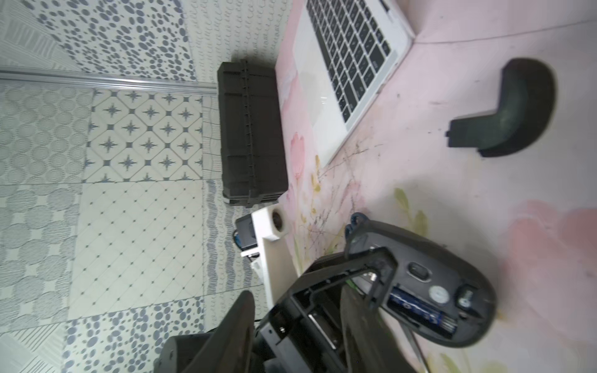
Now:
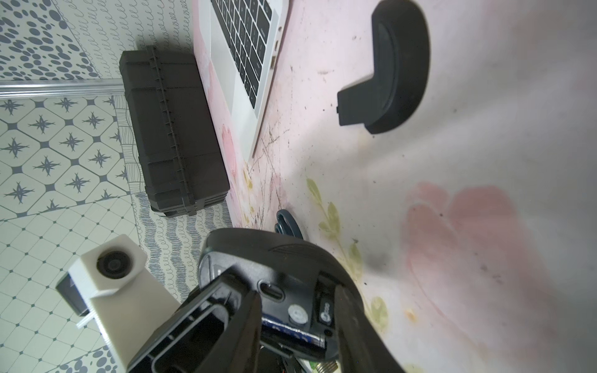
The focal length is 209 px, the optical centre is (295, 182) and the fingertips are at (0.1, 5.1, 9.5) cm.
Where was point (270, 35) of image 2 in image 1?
[383, 67]
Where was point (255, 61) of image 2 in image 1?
[358, 85]
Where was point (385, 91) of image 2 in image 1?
[507, 125]
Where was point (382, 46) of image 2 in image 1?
[510, 92]
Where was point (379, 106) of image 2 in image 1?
[498, 136]
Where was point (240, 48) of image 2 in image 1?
[341, 73]
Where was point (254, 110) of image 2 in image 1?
[346, 124]
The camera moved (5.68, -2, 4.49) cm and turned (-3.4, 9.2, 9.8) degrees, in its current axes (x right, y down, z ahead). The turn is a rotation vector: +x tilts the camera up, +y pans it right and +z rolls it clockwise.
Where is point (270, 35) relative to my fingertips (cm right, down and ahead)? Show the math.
Same point in image 1: (383, 67)
Lens distortion: small
With the camera's turn undone = (383, 67) rotated by (3.4, -9.2, -9.8) degrees = (327, 46)
Disparity in x = 327 - 270 = 57 px
Pixels from centre = 327 - 295 = 32 px
Depth = (focal length · move right - pixels from centre · move ahead) / disparity = (209 · 5.68 - 32 · 4.49) / 57 = (1187.12 - 143.68) / 57 = 1043.44 / 57 = 18.3 cm
Right of the camera ≈ -2.2 cm
Down from the camera ≈ -11.9 cm
Offset = (right, down, depth) - fingertips = (-2.2, -11.9, 18.3) - (0.1, 5.1, 9.5) = (-2.3, -17.0, 8.8) cm
Between the fingers? no
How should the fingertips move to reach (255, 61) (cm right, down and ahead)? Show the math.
Same point in image 1: (358, 85)
Lens distortion: small
With the camera's turn undone = (358, 85) rotated by (3.4, -9.2, -9.8) degrees = (306, 66)
Disparity in x = 306 - 255 = 51 px
Pixels from centre = 306 - 295 = 11 px
Depth = (focal length · move right - pixels from centre · move ahead) / disparity = (209 · 5.68 - 11 · 4.49) / 51 = (1187.12 - 49.39) / 51 = 1137.73 / 51 = 22.3 cm
Right of the camera ≈ -4.3 cm
Down from the camera ≈ -11.9 cm
Offset = (right, down, depth) - fingertips = (-4.3, -11.9, 22.3) - (0.1, 5.1, 9.5) = (-4.4, -17.0, 12.8) cm
Between the fingers? no
